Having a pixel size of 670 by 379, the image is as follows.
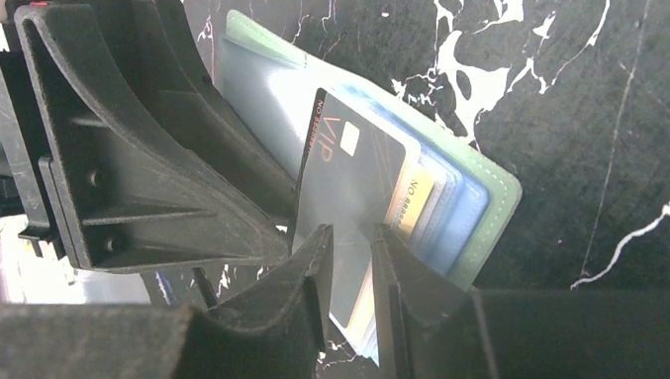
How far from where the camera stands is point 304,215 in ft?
0.630

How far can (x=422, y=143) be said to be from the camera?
0.138 metres

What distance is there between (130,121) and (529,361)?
15.4 cm

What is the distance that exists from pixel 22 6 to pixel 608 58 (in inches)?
6.74

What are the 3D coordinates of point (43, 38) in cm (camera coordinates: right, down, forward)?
(-9.1, -4.8, 13.7)

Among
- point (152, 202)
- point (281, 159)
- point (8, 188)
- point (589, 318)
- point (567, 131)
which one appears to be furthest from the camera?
point (8, 188)

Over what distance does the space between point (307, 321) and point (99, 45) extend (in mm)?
120

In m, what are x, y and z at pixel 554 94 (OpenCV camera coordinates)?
(0.059, -0.025, 0.111)

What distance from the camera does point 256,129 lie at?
0.703 ft

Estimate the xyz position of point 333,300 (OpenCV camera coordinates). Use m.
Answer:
(-0.001, 0.047, 0.186)

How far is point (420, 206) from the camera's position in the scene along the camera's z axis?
0.142 m

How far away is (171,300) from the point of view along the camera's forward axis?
0.424 meters

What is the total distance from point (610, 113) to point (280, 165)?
0.457 feet

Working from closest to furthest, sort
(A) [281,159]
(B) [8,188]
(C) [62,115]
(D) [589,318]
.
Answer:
(D) [589,318] → (C) [62,115] → (A) [281,159] → (B) [8,188]

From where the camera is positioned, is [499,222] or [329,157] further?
[329,157]

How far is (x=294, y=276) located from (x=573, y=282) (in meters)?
0.077

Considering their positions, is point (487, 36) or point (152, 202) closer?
point (487, 36)

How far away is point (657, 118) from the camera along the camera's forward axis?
9.4cm

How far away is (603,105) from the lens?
4.02 inches

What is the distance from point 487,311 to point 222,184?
143 millimetres

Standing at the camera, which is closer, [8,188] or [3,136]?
[3,136]

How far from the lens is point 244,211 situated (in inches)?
6.76

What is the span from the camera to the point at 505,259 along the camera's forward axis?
0.131 m
